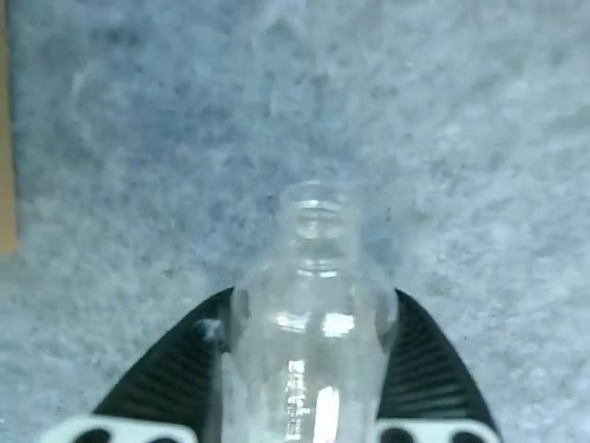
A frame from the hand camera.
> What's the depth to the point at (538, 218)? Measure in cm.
About 10.9 centimeters
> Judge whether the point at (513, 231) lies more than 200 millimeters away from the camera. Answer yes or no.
No
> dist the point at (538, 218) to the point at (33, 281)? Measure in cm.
About 15.0 centimeters
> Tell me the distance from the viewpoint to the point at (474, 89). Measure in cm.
About 9.5 centimeters
